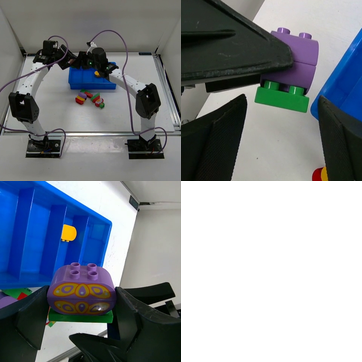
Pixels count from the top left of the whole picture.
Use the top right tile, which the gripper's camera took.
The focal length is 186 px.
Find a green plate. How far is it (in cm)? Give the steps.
Location: (282, 98)
Edges: (256, 90), (308, 101)
Apparent size = sqrt((308 - 256)^2 + (101 - 90)^2) = 53 px
True size ≈ 3.1 cm
Depth = focal length * true size / apparent size = 186 * 3.1 / 53 = 10.9 cm
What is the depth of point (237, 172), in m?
0.475
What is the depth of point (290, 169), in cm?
39.1
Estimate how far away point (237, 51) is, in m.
0.100
